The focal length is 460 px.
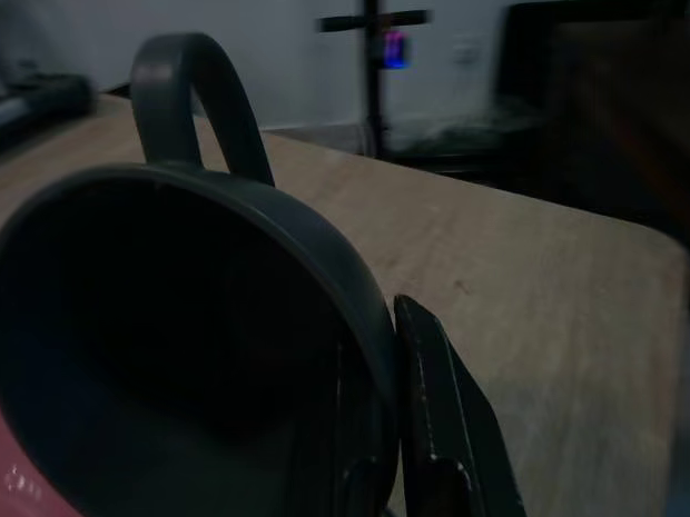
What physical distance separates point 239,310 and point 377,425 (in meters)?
0.077

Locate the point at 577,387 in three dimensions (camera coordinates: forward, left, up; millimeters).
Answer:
(225, -115, -64)

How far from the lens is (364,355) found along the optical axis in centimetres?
7.3

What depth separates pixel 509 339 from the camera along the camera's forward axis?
25.1 centimetres

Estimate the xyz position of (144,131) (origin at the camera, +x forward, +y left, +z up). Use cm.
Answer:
(8.7, 3.8, 2.4)

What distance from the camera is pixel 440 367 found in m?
0.076

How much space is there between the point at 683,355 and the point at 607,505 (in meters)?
0.089

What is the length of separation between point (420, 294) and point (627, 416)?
0.124 m

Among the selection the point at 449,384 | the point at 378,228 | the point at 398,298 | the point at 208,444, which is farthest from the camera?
the point at 378,228

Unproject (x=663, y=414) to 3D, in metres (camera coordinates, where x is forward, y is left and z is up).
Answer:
(0.209, -0.148, -0.072)

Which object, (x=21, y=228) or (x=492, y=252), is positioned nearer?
(x=21, y=228)

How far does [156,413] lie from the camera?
0.126m

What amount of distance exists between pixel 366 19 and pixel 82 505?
3.496ft

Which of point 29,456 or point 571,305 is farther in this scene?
point 571,305

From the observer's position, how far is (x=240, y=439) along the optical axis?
5.06 inches

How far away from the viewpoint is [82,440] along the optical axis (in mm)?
109

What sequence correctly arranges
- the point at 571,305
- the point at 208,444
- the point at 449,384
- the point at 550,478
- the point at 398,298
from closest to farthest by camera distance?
the point at 449,384 < the point at 398,298 < the point at 208,444 < the point at 550,478 < the point at 571,305

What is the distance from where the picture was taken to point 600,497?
189 millimetres

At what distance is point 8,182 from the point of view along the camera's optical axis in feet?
1.496

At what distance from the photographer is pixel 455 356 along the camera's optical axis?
0.261ft

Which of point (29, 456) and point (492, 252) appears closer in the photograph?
point (29, 456)

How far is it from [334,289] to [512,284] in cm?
23.3

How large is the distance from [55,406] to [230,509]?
4.8 centimetres
